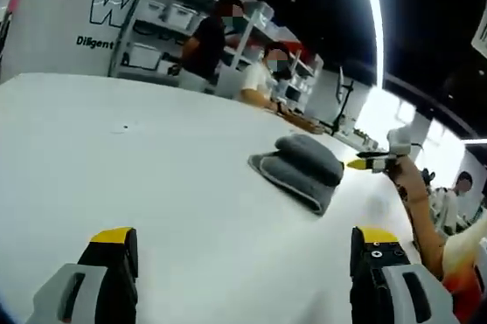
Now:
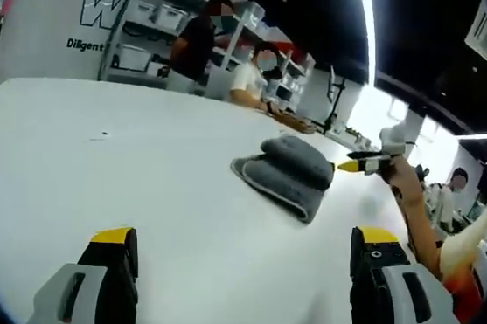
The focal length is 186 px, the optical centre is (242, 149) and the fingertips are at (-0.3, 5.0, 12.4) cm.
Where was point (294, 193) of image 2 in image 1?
[308, 187]
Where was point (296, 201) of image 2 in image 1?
[311, 195]
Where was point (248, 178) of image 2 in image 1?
[266, 173]
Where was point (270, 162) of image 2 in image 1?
[284, 158]
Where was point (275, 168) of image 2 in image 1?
[289, 165]
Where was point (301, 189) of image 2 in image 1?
[314, 185]
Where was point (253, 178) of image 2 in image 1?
[270, 173]
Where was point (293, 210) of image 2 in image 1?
[307, 204]
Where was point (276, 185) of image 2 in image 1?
[292, 180]
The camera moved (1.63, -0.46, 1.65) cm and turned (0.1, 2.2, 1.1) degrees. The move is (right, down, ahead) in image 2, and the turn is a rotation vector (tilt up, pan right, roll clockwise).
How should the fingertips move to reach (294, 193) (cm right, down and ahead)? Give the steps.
Same point in image 1: (308, 187)
Lens distortion: small
Corrected for the turn = (308, 187) rotated by (-0.1, -2.2, -1.1) degrees = (301, 186)
Disparity in x = 301 - 294 = 7 px, too small to triangulate
Estimated depth ≈ 27.8 cm
Right of the camera ≈ 8.1 cm
Down from the camera ≈ 6.8 cm
From the fingertips = (right, down, depth) - fingertips = (8.1, 6.8, 27.8) - (-0.3, 5.0, 12.4) = (8.4, 1.8, 15.4) cm
Between the fingers? no
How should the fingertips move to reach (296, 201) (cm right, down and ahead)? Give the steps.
Same point in image 1: (311, 195)
Lens distortion: small
Corrected for the turn = (311, 195) rotated by (-0.1, -2.2, -1.1) degrees = (304, 193)
Disparity in x = 304 - 296 = 8 px, too small to triangulate
Estimated depth ≈ 26.7 cm
Right of the camera ≈ 8.2 cm
Down from the camera ≈ 7.9 cm
From the fingertips = (right, down, depth) - fingertips = (8.2, 7.9, 26.7) - (-0.3, 5.0, 12.4) = (8.5, 2.9, 14.3) cm
Between the fingers? no
